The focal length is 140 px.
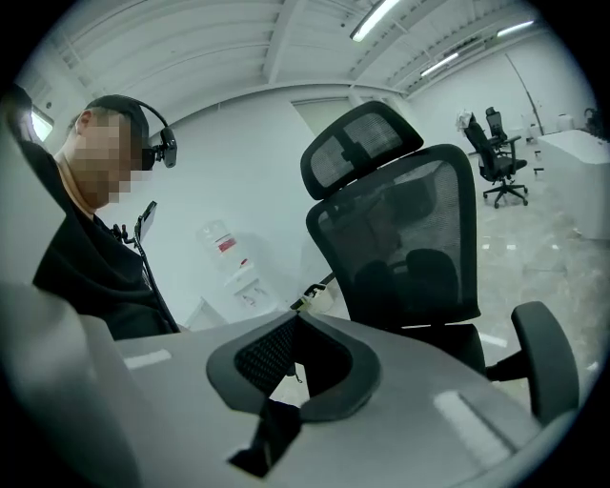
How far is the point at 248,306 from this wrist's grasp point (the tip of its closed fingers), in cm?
124.4

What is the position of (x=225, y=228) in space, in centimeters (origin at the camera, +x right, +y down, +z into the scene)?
(-65.7, -10.2, 116.3)

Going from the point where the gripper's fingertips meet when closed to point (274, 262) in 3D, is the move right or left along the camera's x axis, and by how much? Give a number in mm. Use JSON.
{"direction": "left", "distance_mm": 297}

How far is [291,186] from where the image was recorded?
169.3cm

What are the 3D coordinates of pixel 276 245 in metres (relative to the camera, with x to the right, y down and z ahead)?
(-0.282, 0.061, 1.634)

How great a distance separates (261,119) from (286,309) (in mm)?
2296

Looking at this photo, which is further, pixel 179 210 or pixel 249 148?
pixel 249 148

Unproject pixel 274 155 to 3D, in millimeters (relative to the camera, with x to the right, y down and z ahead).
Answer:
(-338, -1040, 1618)

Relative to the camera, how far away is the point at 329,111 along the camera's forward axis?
7.124ft

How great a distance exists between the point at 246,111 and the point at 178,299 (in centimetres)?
246.0

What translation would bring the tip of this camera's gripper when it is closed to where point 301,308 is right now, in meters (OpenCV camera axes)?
(0.009, 0.776, 1.547)

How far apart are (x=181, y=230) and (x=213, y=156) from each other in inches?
35.43

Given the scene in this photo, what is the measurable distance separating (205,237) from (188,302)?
0.848 metres

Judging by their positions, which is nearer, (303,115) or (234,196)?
(234,196)

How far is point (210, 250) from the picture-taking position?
1.098 meters

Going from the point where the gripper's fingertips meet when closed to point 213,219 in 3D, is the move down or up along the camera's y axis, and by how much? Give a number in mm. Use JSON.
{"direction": "up", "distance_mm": 271}

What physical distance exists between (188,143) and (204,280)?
161.7cm

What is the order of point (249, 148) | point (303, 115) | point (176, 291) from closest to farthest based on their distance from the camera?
point (176, 291), point (249, 148), point (303, 115)

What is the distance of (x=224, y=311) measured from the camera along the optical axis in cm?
141.6

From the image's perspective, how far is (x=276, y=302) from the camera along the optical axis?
47.85 inches

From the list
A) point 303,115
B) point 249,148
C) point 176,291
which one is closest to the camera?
point 176,291

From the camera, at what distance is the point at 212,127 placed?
1343 millimetres

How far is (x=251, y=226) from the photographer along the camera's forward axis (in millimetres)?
1537

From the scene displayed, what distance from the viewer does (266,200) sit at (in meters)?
1.591

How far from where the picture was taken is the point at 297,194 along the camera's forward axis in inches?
67.72

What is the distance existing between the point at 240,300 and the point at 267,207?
3.333 ft
